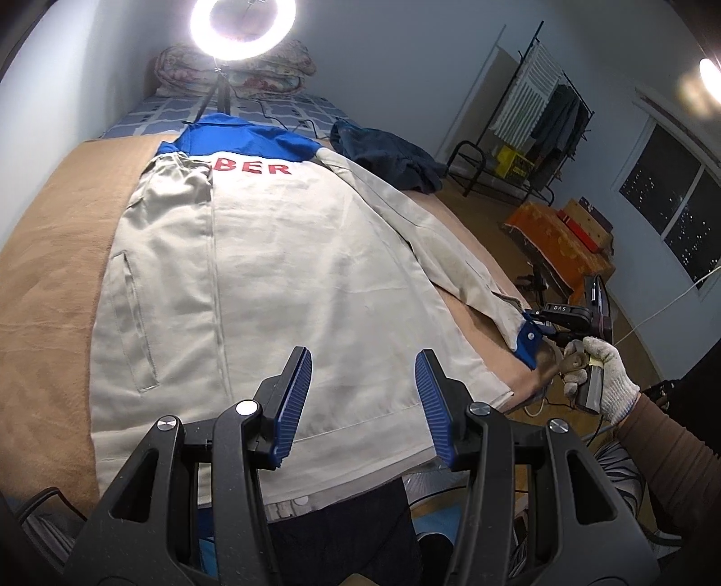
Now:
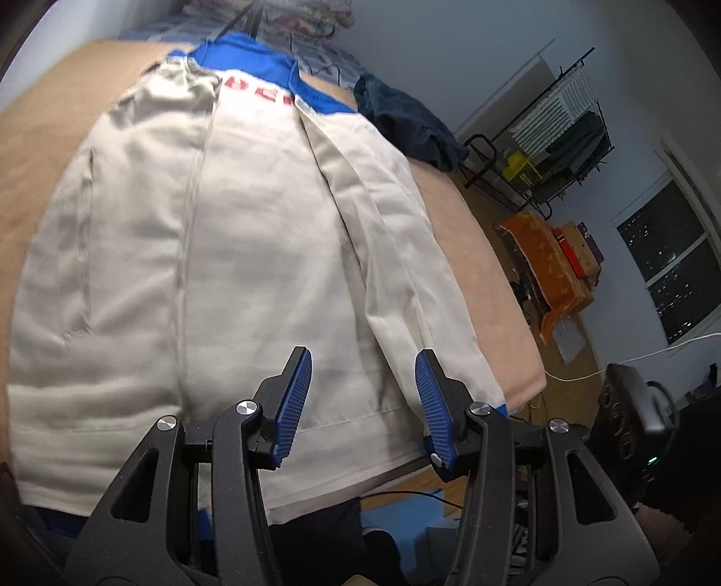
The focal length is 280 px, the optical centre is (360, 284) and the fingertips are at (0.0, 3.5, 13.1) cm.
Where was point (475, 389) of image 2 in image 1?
[480, 387]
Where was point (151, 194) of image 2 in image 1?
[181, 279]
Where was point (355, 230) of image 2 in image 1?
[349, 273]
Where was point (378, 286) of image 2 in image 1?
[373, 314]
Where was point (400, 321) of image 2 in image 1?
[396, 338]
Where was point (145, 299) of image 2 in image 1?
[196, 356]
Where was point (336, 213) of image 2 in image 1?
[331, 263]
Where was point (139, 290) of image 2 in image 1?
[191, 350]
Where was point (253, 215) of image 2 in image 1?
[264, 280]
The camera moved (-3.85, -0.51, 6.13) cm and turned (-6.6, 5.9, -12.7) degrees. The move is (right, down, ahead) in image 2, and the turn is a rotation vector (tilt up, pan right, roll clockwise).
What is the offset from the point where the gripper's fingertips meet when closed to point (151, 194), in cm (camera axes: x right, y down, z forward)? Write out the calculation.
Match in image 1: (181, 279)
Lens distortion: too large to triangulate
Estimated depth: about 17.9 cm
Right of the camera: about -17.8 cm
Down from the camera: about -7.7 cm
Offset = (right, down, depth) - fingertips = (-17.8, -7.7, 17.9) - (0.0, 3.5, 13.1) = (-17.8, -11.2, 4.8) cm
Between the fingers? no
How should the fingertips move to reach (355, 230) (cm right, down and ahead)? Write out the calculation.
Match in image 1: (349, 273)
Lens distortion: small
Without the rotation = (349, 273) rotated by (6.6, -5.9, 12.7) degrees = (326, 235)
Disparity in x = 326 - 355 = -29 px
Pixels from centre = 326 - 360 = -34 px
Depth = (focal length * move right - pixels from centre * move ahead) / disparity = (280 * (-3.85) - (-34) * 6.13) / (-29) = (-1078 - (-208.42)) / (-29) = -869.58 / (-29) = 30.0 cm
Right of the camera = (x - centre x) * depth / focal length = (355 - 360) * 30.0 / 280 = -0.5 cm
Down from the camera = (y - centre y) * depth / focal length = (230 - 284) * 30.0 / 280 = -5.8 cm
Offset = (right, down, depth) - fingertips = (-0.5, -5.8, 30.0) - (0.0, 3.5, 13.1) = (-0.5, -9.3, 16.9) cm
Between the fingers? no
